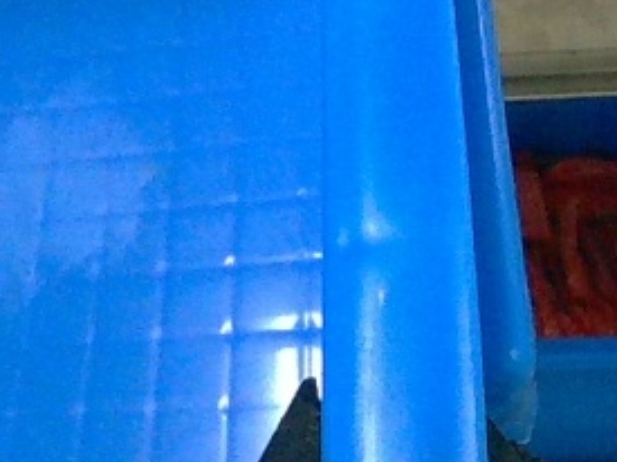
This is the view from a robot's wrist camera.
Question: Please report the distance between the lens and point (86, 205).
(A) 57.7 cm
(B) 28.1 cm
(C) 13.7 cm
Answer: B

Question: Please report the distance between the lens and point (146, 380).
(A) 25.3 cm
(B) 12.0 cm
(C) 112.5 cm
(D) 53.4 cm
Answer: A

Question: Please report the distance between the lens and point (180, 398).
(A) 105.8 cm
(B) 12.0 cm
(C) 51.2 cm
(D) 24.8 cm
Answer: D

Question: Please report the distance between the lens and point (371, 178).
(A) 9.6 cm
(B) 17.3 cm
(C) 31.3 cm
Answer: A

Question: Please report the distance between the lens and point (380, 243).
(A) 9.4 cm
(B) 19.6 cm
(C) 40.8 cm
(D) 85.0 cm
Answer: A

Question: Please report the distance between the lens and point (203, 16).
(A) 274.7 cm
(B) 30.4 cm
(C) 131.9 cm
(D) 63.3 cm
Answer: B

